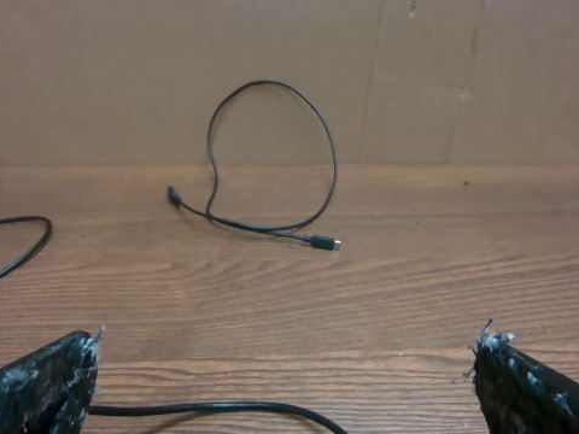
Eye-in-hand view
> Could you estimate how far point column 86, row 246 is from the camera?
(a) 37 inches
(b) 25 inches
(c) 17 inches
c
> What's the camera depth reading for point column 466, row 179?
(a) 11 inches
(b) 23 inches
b
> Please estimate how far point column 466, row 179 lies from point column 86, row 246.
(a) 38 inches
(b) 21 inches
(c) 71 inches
b
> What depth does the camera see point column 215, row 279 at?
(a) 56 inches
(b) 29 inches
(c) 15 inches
c
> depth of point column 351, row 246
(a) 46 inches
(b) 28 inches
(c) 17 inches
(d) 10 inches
c
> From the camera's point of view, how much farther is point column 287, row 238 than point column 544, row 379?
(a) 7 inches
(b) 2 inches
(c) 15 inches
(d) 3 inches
c
